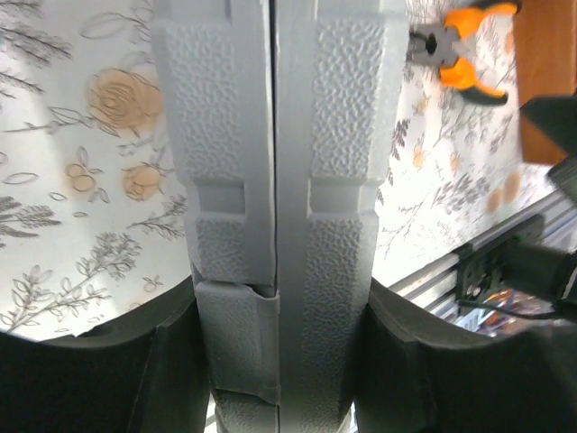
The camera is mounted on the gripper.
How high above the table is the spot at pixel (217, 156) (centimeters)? about 12.1cm
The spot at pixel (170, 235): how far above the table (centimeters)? about 0.0cm
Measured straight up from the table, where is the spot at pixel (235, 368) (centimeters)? about 11.2cm
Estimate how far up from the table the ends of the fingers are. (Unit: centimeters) about 7.1cm
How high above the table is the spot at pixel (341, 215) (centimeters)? about 13.4cm
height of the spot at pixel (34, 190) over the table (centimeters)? about 0.0cm
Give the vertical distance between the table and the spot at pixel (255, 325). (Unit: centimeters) about 11.9cm
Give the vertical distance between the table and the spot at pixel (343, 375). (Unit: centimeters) about 12.9cm
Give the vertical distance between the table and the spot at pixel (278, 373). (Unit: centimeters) about 12.0cm
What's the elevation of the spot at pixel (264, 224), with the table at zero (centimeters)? about 12.5cm
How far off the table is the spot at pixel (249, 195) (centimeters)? about 12.4cm
